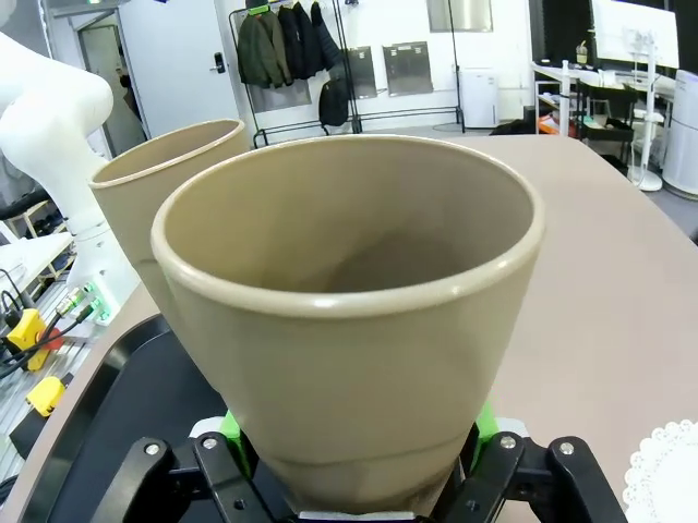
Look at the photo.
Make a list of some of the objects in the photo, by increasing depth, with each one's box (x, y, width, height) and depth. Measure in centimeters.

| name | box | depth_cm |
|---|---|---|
| black tray | [23, 316, 204, 207] | 26.2 |
| white desk | [0, 232, 73, 63] | 74.7 |
| black tray | [580, 118, 54, 24] | 193.8 |
| white desk | [532, 62, 143, 72] | 195.9 |
| black tray | [600, 155, 28, 22] | 219.5 |
| dark jacket | [277, 7, 29, 73] | 304.3 |
| dark jacket | [238, 12, 54, 76] | 305.8 |
| dark jacket | [311, 2, 31, 69] | 306.3 |
| dark jacket | [292, 2, 31, 76] | 307.0 |
| black backpack | [318, 78, 31, 48] | 336.5 |
| black clothes rack | [333, 0, 133, 133] | 352.2 |
| black clothes rack | [228, 0, 132, 148] | 382.9 |

